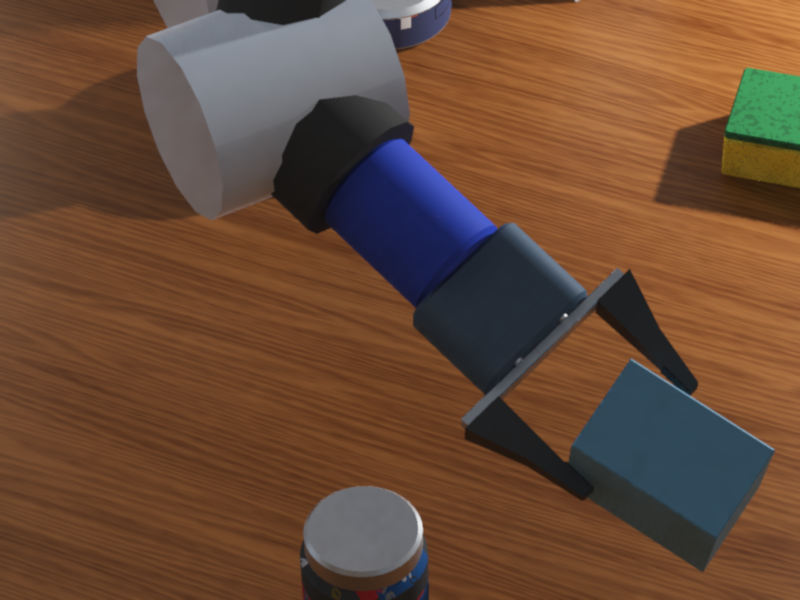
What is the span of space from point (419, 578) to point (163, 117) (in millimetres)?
304

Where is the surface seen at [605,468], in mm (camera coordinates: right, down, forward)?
(105, 86, 1479)

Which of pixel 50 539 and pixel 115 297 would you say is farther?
pixel 115 297

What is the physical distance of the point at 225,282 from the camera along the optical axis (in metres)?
1.774

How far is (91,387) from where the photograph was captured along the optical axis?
1.713 m

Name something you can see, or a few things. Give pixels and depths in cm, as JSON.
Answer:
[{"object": "block", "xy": [668, 464], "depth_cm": 147.7}]

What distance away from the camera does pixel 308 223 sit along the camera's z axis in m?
1.557

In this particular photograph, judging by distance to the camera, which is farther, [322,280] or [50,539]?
[322,280]

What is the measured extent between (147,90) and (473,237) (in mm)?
207

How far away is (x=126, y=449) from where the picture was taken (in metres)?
1.678

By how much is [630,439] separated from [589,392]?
0.729 ft

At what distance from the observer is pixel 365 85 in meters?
1.550

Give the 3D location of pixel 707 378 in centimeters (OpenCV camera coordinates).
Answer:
(18.2, 4.7, 170.9)

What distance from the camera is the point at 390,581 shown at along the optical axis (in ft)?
4.758

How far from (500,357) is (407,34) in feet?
1.476

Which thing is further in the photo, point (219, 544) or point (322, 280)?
point (322, 280)

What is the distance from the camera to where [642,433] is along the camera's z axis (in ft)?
4.863

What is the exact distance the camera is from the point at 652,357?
5.032ft
